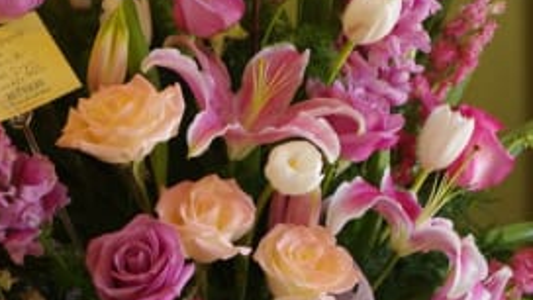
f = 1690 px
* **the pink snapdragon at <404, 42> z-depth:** 124 cm
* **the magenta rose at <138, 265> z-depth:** 114 cm
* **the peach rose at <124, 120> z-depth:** 115 cm
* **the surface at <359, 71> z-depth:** 125 cm
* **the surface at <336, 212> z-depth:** 121 cm
